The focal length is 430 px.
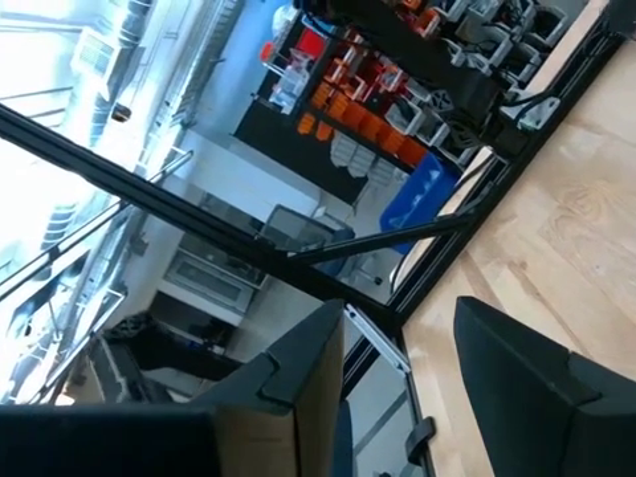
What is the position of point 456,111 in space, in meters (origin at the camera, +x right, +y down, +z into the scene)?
(0.196, -0.179, 0.591)

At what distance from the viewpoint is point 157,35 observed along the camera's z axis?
13.676 feet

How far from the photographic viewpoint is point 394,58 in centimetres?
55.3

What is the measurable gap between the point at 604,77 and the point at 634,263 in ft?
1.039

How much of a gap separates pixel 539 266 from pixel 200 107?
5.130m

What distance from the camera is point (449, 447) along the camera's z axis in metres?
0.485

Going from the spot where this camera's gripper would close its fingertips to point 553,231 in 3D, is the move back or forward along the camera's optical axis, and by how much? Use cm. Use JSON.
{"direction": "forward", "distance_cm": 39.1}

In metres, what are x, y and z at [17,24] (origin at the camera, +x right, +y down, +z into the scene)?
(-1.971, -1.415, 3.014)

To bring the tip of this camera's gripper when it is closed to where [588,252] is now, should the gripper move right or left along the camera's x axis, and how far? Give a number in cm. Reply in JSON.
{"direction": "right", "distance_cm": 26.9}

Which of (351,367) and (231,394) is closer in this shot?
(231,394)

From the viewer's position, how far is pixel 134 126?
4.492 m

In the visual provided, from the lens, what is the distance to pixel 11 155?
3.567m

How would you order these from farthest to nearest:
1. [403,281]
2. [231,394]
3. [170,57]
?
[170,57] > [403,281] > [231,394]

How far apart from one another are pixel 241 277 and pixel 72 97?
252.0 centimetres

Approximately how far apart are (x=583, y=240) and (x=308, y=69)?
2274mm

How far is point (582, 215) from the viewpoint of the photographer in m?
0.467

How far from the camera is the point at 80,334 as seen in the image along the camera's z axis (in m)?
5.224

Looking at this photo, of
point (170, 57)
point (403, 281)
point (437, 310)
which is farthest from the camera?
point (170, 57)

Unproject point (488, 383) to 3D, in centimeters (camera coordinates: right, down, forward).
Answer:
(3.4, 2.9, 8.2)

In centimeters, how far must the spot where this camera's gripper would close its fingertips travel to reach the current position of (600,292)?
38.5

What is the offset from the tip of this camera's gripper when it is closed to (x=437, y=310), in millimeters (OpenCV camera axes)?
(169, 94, 553)

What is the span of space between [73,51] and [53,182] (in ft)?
3.845

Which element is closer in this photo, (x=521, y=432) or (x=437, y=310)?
(x=521, y=432)

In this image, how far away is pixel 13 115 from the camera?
2.076 ft

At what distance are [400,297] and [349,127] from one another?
2029mm

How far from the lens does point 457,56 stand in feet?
6.631

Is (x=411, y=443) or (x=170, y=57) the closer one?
(x=411, y=443)
